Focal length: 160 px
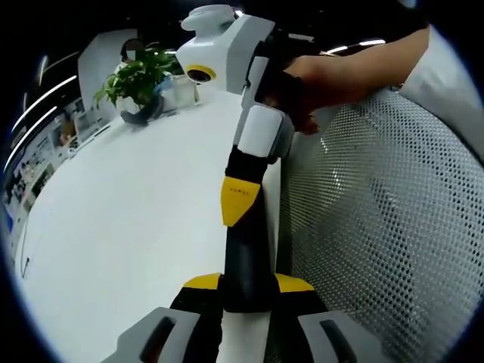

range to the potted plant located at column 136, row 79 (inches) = 14.2
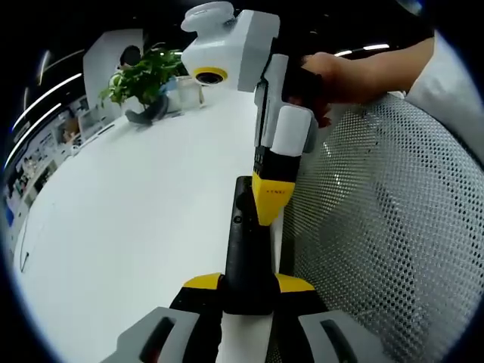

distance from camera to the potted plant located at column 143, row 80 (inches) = 15.0
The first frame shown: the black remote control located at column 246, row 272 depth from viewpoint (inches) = 4.0
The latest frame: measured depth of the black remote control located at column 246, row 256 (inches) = 4.6
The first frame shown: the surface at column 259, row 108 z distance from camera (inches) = 3.2
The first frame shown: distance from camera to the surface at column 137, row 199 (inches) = 7.5
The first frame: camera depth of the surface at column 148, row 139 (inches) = 13.2
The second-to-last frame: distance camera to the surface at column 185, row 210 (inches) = 7.0
